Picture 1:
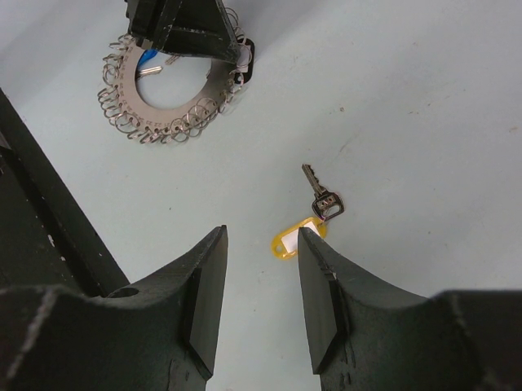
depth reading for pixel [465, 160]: 0.25 meters
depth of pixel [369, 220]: 0.26 meters
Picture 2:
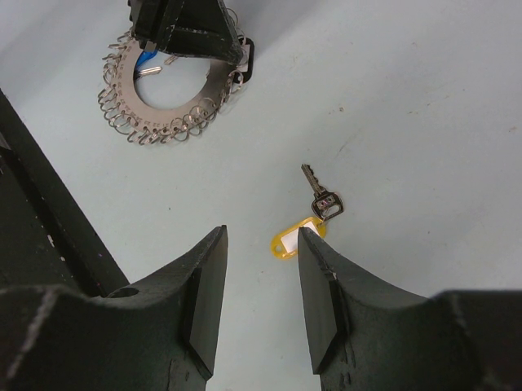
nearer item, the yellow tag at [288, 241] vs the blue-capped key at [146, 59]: the yellow tag
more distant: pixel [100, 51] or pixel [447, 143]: pixel [100, 51]
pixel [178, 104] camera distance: 0.32 meters
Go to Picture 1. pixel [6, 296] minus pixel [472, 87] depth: -0.23 meters
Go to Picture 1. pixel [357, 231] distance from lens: 0.26 meters
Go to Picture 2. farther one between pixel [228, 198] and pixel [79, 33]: pixel [79, 33]
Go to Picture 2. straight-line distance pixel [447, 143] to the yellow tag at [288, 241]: 0.15 meters
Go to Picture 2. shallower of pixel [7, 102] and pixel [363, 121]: pixel [363, 121]
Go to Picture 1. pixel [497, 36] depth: 0.27 meters
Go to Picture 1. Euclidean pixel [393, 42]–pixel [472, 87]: 0.08 meters
